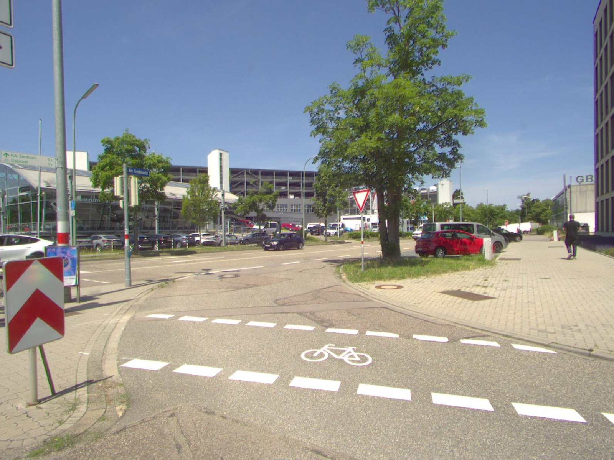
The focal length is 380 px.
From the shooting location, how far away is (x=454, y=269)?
45.2 ft

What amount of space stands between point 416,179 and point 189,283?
9328mm

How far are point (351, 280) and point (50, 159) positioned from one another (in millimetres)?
8772

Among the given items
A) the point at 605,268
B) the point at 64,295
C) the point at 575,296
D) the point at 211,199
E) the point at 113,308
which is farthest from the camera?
the point at 211,199

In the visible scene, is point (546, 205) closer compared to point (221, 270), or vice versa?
point (221, 270)

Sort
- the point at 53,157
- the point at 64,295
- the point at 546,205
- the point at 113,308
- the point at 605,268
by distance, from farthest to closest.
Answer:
the point at 546,205 → the point at 605,268 → the point at 53,157 → the point at 113,308 → the point at 64,295

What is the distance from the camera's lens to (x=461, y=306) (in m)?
8.11

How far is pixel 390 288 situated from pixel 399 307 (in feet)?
7.85

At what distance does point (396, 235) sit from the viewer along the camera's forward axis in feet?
51.9

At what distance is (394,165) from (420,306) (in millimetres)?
6036

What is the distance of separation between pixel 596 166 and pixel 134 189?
1932 inches

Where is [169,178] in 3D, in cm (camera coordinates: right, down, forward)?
(-1014, -360, 2711)

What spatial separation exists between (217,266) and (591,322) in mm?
14043

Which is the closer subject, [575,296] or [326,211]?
[575,296]

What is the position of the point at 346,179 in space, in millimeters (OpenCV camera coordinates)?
(1553, -1923, 15170)

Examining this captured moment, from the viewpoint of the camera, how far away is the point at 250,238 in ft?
151

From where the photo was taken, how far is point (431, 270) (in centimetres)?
1305

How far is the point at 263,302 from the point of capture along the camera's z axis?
8568 mm

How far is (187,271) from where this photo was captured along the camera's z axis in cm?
1521

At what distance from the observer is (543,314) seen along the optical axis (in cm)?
731

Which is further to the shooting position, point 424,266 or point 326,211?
point 326,211

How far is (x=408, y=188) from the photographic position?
1469 centimetres

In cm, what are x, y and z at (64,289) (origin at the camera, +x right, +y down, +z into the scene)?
(-225, 53, 335)
